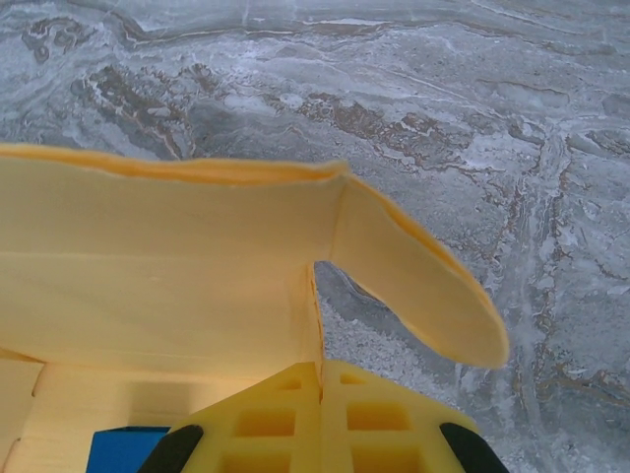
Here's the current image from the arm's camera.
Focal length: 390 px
How far away does the blue block located at (128, 448) sit from the point where this was shot? A rough figure will do. Tell me briefly.
Estimated at 16 cm.
distance camera the surface at (559, 98)
A rough figure will do. Tell me briefly.
Its depth is about 28 cm.
Distance of the blue block located at (128, 448) relative to the surface at (67, 454)? A rough figure will do. Tell me briefly.
My estimate is 4 cm.
Between the surface at (67, 454) and the surface at (426, 87), how much farther out is the latter? A rough figure will do. Tell me briefly.
Depth difference is 11 cm.
Give me the depth of the surface at (505, 414). A rough figure will do. Tell me briefly.
Roughly 20 cm.
Please report the distance between the lens and the surface at (201, 142). A rough figure will do. Tell me briefly.
The camera is 26 cm from the surface at (201, 142).
